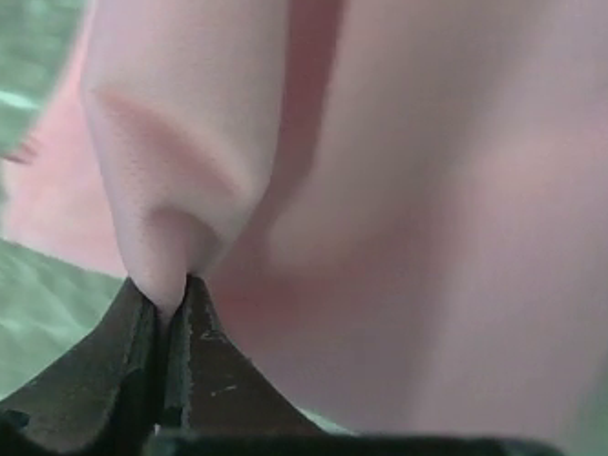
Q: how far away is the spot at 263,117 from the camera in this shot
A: roughly 12.3 centimetres
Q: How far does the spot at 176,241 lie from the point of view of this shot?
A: roughly 12.2 centimetres
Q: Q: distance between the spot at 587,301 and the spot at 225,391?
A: roughly 10.8 centimetres
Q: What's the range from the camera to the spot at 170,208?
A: roughly 12.0 centimetres
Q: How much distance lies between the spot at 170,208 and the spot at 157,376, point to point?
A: roughly 3.4 centimetres
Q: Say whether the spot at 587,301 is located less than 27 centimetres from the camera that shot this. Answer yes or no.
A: yes
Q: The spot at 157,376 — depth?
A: roughly 9.7 centimetres
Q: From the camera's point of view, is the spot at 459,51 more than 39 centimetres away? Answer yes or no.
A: no
